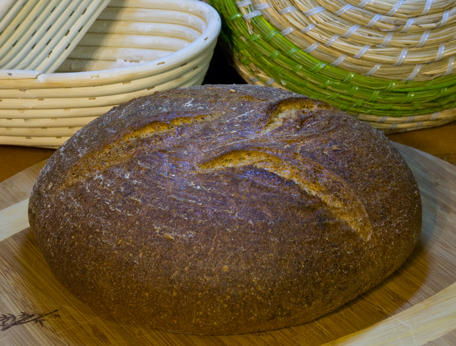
From the camera, how far is the round bread loaf seen at (225, 211)? (Unit: millimetres)
438 mm
What's the 3D distance the round bread loaf seen at (225, 211) to pixel (438, 255)? (Unit: millimetres)
177 mm
Identify the one closer to the camera: pixel (19, 102) or pixel (346, 199).
pixel (346, 199)
From where this photo was taken, how far away is pixel (438, 255)? (Unit: millimetres)
508 mm
Please report the distance between the lens and pixel (41, 108). (Unit: millimetres)
594 mm
how far pixel (346, 199) from pixel (41, 108)
(Unit: millimetres)
290 mm
